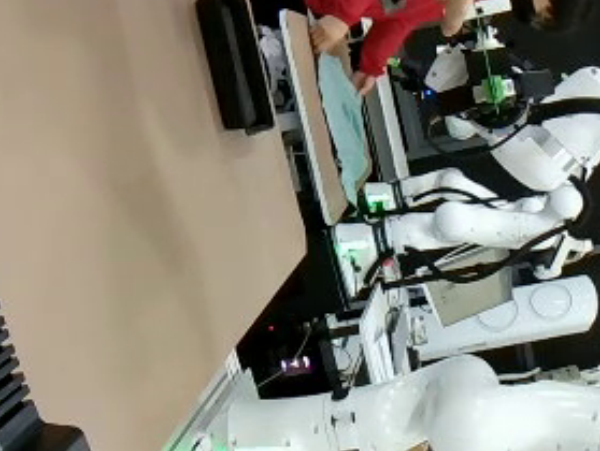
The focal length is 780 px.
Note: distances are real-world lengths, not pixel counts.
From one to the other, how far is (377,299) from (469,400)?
4.649 ft

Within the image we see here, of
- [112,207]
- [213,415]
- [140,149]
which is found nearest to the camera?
[112,207]

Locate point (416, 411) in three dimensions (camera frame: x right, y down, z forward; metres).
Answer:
(0.158, 0.257, 1.049)

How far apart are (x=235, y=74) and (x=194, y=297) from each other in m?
0.305

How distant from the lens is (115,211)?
0.602 metres

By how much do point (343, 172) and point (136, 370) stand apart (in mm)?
1904

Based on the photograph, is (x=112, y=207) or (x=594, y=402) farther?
(x=594, y=402)

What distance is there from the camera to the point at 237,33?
1021 mm

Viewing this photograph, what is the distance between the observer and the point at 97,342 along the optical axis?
532mm

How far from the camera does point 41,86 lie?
524 mm

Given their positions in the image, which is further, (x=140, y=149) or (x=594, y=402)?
(x=594, y=402)

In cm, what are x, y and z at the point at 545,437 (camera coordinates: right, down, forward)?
(31.8, 27.8, 95.9)

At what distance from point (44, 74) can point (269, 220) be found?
54.4 cm

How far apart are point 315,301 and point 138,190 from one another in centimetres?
151.3

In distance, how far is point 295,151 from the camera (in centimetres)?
221.6

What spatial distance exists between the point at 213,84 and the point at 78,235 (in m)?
0.425

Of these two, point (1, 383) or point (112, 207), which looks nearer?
point (1, 383)

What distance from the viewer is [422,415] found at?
1.039 metres

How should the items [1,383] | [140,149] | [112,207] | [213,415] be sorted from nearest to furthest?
[1,383] < [112,207] < [140,149] < [213,415]

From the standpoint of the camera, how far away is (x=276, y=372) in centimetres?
251.5

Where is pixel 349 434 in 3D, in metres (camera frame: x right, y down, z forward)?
(0.065, 0.292, 1.061)

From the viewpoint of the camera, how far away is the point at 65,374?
0.479 meters

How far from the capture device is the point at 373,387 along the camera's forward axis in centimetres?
108.5
